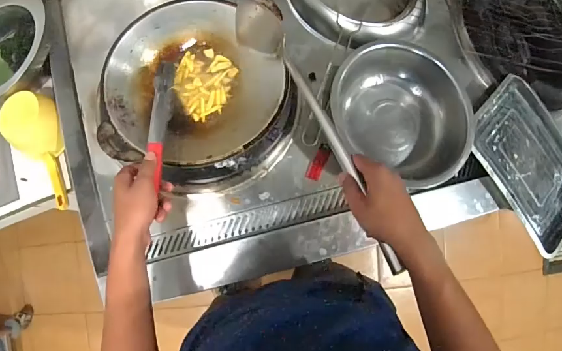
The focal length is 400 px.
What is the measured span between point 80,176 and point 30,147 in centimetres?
13.0

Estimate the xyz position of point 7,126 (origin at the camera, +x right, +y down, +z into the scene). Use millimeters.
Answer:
(-532, -125, 667)

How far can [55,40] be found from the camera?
0.738m

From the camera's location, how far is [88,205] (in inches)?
28.67

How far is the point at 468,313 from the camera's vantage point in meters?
0.411

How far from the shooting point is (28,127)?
0.686 meters

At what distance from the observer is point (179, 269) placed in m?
0.726

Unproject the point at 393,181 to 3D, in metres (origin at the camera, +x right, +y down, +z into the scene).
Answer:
(0.137, 0.003, 0.476)

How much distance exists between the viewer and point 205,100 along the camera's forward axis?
0.747m

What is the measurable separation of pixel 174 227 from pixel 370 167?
420 millimetres

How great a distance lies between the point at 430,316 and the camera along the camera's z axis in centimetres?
42.7

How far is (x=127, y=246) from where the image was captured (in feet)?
1.515

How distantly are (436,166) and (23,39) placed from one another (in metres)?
0.969

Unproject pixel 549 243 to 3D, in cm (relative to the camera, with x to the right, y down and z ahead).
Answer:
(60.9, 11.0, 74.5)

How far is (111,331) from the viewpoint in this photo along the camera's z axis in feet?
1.392
